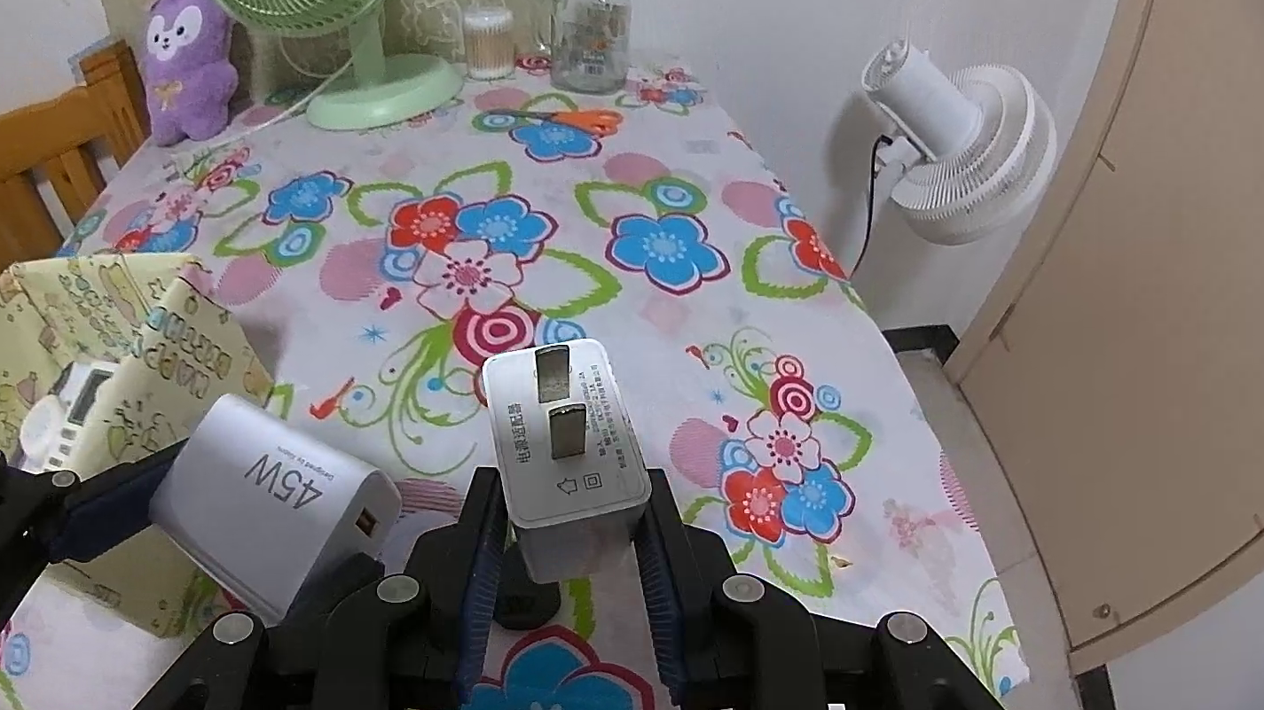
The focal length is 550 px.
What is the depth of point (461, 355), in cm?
29.1
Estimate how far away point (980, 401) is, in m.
1.08
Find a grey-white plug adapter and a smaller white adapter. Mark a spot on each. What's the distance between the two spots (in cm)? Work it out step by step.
Grey-white plug adapter: pixel (269, 506), depth: about 11.1 cm
Smaller white adapter: pixel (564, 442), depth: about 9.9 cm
Offset across the image: about 7.2 cm
Depth offset = 11.1 - 9.9 = 1.2 cm
Total distance = sqrt(offset across the image^2 + depth offset^2) = sqrt(7.2^2 + 1.2^2) = 7.3 cm
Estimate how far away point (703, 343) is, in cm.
30.0
